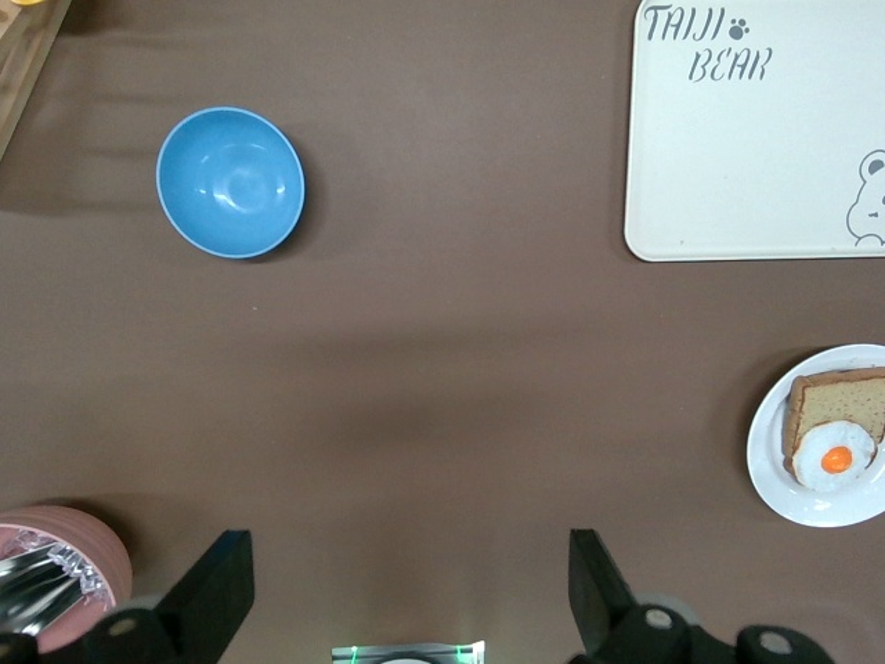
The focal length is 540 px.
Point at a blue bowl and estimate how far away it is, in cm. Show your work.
Position in the image: (228, 169)
Edge pixels: (180, 232), (279, 132)
Size in pixels = sqrt((279 - 180)^2 + (232 - 132)^2) = 141 px
Actual size ≈ 13.2 cm
Distance = focal length * actual size / size in pixels = 540 * 13.2 / 141 = 50.6 cm
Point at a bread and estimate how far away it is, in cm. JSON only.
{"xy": [849, 394], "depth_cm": 56.4}
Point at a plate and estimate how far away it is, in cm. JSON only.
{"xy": [846, 505], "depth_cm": 63.3}
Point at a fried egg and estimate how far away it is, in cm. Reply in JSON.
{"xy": [837, 450], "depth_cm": 58.5}
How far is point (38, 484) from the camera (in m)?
0.603
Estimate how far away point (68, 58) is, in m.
0.504
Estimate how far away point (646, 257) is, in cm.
56.7
